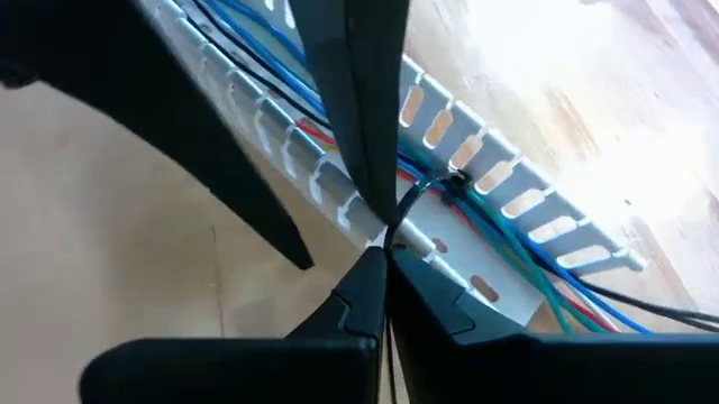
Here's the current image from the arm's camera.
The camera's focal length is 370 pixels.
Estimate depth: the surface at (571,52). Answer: about 18.4cm
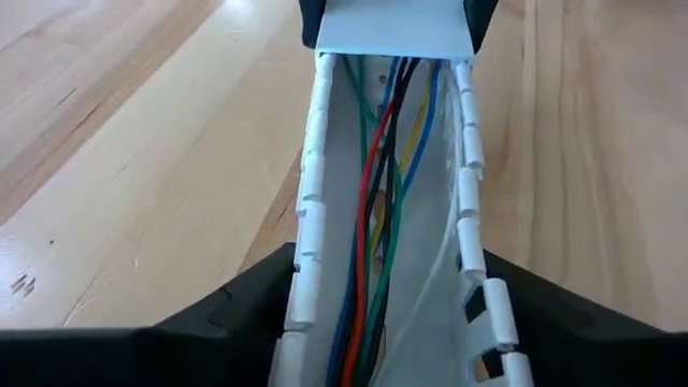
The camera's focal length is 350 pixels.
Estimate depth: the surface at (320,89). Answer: about 11.4cm
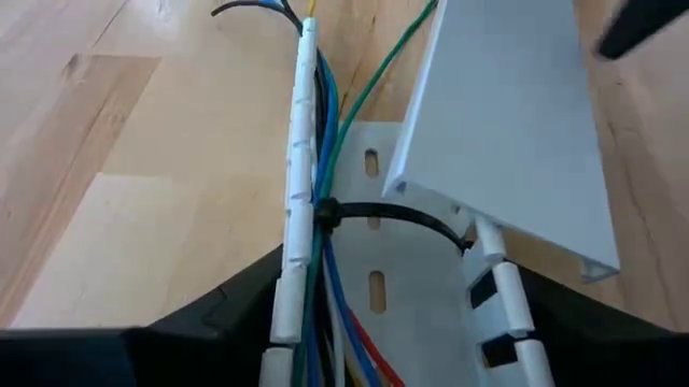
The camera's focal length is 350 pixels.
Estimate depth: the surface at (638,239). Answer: about 12.2cm
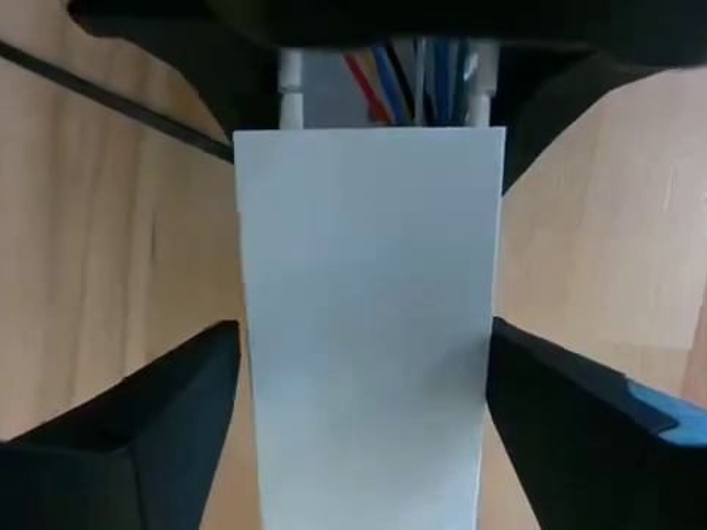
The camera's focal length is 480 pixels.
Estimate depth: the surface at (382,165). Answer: about 8.8cm
